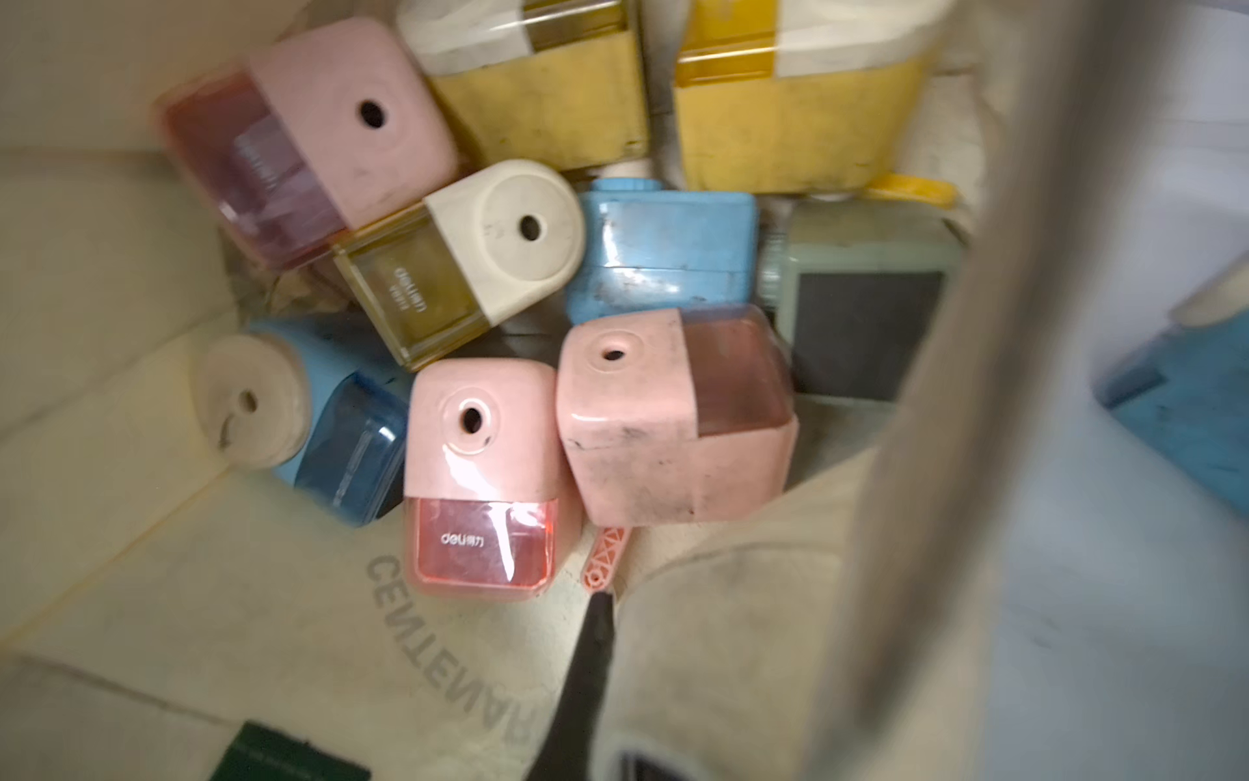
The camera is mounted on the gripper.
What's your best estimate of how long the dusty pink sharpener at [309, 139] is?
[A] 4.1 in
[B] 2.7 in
B
